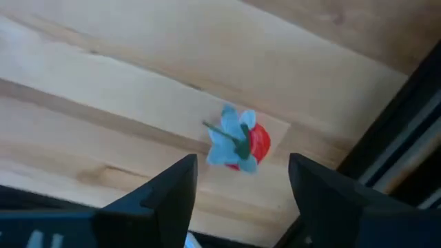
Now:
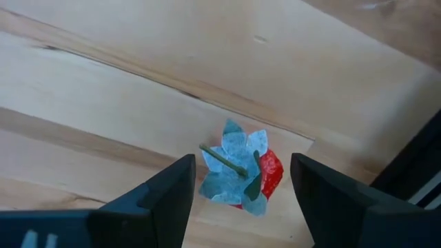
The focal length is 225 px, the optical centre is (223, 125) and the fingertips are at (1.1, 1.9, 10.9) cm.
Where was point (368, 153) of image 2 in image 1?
[337, 135]
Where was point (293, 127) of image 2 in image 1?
[275, 113]
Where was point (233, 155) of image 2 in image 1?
[230, 129]
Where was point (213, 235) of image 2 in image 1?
[216, 203]
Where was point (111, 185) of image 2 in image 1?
[132, 157]
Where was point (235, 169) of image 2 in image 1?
[231, 139]
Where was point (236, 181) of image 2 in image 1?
[233, 147]
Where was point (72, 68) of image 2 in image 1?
[109, 68]
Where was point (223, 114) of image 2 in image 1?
[219, 100]
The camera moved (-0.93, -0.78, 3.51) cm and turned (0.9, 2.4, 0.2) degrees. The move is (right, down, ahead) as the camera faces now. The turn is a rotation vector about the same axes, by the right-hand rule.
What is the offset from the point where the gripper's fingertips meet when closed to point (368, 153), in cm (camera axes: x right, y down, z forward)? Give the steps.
Same point in image 1: (337, 135)
Lens distortion: small
With the camera's turn undone = (337, 135) rotated by (-0.9, -2.4, -0.2) degrees = (326, 138)
Shift in x = 326 - 368 = -42 px
Pixels from centre = 326 - 223 = 103 px
Depth = (focal length × move right - pixels from centre × move ahead) / shift = (225 × (-0.93) - 103 × 3.51) / (-42) = (-209.25 - 361.53) / (-42) = -570.78 / (-42) = 13.6 cm
Right of the camera = (x - centre x) × depth / focal length = (368 - 223) × 13.6 / 225 = 8.8 cm
Down from the camera = (y - centre y) × depth / focal length = (153 - 125) × 13.6 / 225 = 1.7 cm
From the fingertips = (right, down, depth) - fingertips = (8.8, 1.7, 13.6) - (1.1, 1.9, 10.9) = (7.7, -0.2, 2.7) cm
Would closing now pinch that exact spot? no
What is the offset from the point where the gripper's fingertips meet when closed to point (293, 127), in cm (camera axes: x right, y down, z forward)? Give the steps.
Same point in image 1: (275, 113)
Lens distortion: small
With the camera's turn undone = (275, 113) rotated by (-0.9, -2.4, -0.2) degrees = (265, 116)
Shift in x = 265 - 293 = -28 px
Pixels from centre = 265 - 223 = 42 px
Depth = (focal length × move right - pixels from centre × move ahead) / shift = (225 × (-0.93) - 42 × 3.51) / (-28) = (-209.25 - 147.42) / (-28) = -356.67 / (-28) = 12.7 cm
Right of the camera = (x - centre x) × depth / focal length = (293 - 223) × 12.7 / 225 = 4.0 cm
Down from the camera = (y - centre y) × depth / focal length = (127 - 125) × 12.7 / 225 = 0.1 cm
From the fingertips = (right, down, depth) - fingertips = (4.0, 0.1, 12.7) - (1.1, 1.9, 10.9) = (2.9, -1.8, 1.8) cm
Would closing now pinch that exact spot? no
